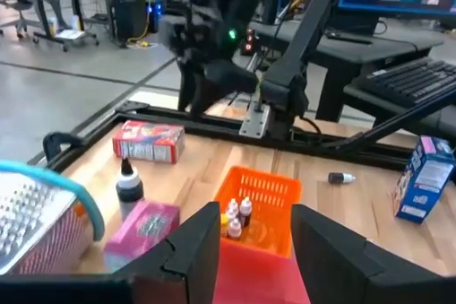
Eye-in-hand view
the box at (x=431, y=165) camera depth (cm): 42
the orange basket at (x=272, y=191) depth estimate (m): 0.46
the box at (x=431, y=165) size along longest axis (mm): 134
